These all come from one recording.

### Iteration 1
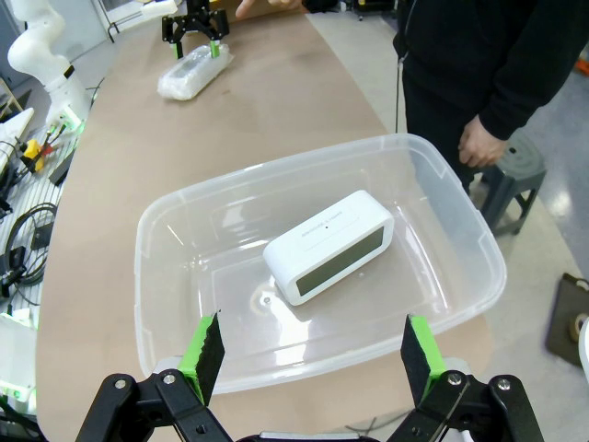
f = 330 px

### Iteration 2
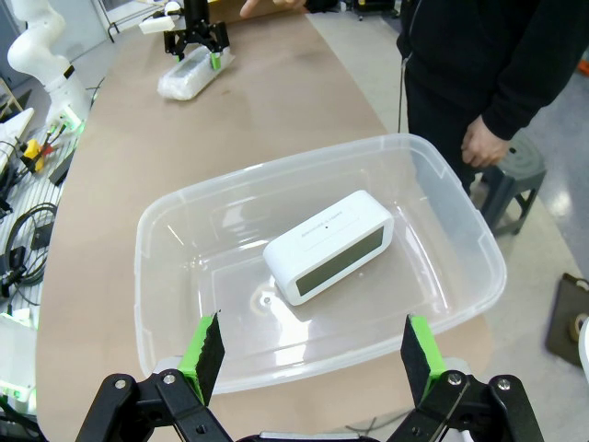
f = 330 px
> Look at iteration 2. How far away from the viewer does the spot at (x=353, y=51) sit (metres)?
2.198 m
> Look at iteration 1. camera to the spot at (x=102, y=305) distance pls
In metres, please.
0.394 m
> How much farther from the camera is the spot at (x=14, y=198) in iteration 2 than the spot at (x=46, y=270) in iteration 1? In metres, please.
0.356 m
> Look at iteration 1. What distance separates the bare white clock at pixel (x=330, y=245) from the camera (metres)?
0.319 m
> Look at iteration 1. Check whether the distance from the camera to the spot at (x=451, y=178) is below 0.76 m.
yes
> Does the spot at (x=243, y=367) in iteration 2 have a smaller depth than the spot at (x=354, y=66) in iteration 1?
yes
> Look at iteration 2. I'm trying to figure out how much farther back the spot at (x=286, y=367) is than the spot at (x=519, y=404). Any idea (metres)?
0.259 m
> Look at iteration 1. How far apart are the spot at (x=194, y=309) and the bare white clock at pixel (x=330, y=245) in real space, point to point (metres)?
0.181 m
